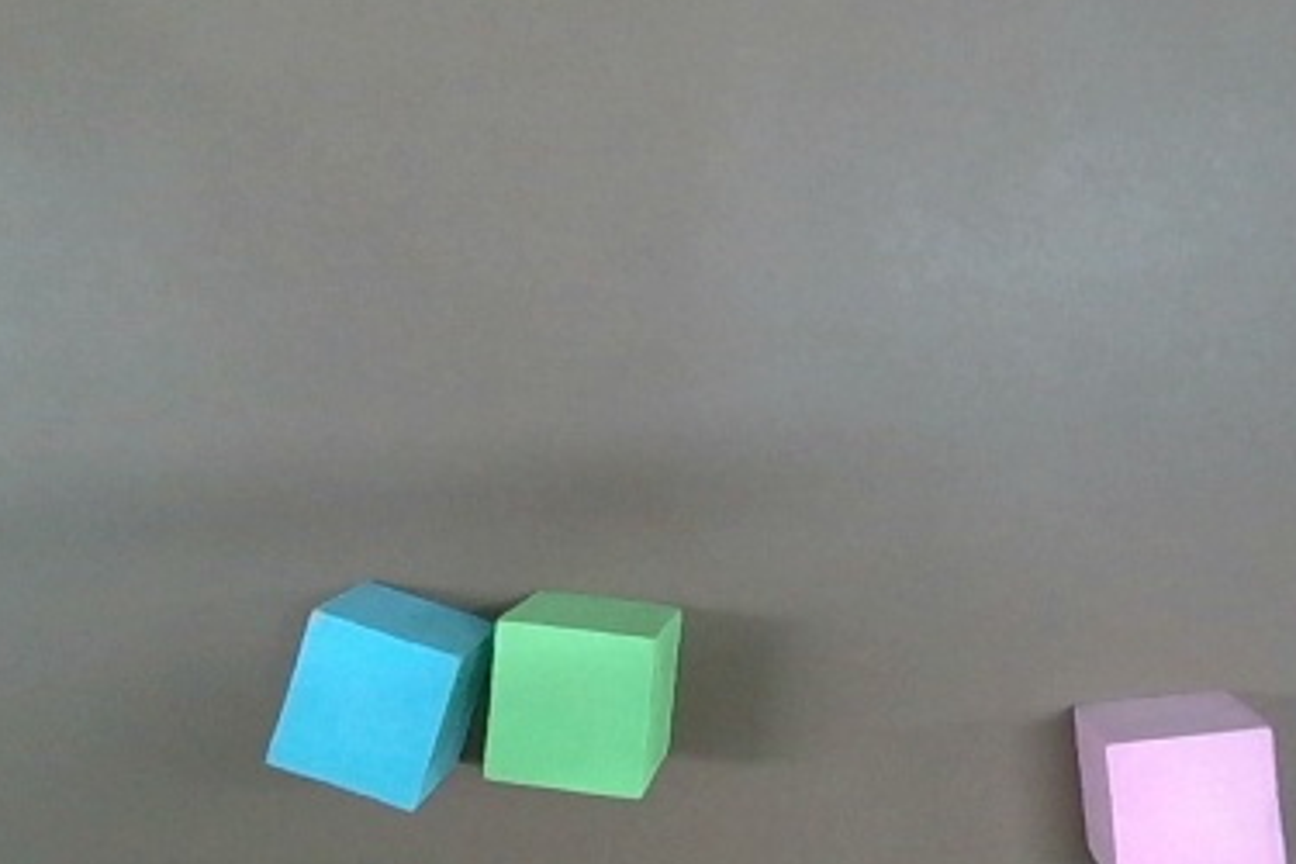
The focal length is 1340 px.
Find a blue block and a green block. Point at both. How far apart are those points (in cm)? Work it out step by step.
Blue block: at (374, 692), depth ≈ 49.0 cm
Green block: at (582, 692), depth ≈ 48.6 cm
Gap in the image plane ≈ 7.7 cm
Depth gap = 49.0 − 48.6 = 0.4 cm
Total distance = √(gap in the image plane² + depth gap²) = √(7.7² + 0.4²) = 7.7 cm
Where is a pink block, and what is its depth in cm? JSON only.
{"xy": [1194, 793], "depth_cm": 48.7}
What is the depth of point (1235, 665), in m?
0.543
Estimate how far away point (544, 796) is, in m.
0.552
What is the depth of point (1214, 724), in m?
0.498
